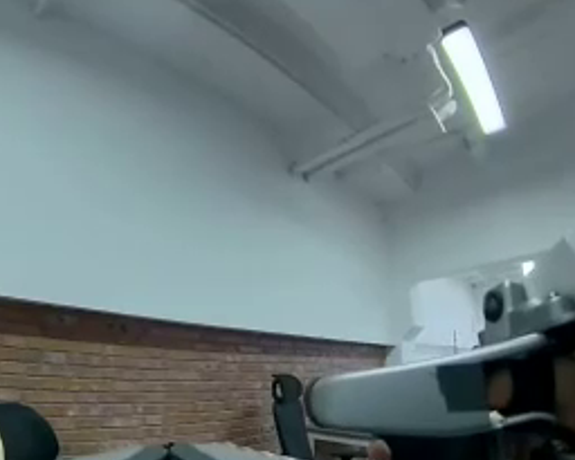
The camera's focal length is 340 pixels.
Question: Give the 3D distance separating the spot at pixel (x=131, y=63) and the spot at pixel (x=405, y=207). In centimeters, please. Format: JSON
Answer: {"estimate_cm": 321.8}

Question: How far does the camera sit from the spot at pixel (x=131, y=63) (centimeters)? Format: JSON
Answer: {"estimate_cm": 177.6}

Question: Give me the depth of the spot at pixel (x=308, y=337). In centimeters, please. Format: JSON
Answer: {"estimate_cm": 240.5}

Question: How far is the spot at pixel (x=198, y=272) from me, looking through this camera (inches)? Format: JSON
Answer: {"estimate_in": 67.8}

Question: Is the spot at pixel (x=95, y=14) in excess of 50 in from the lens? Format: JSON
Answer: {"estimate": true}

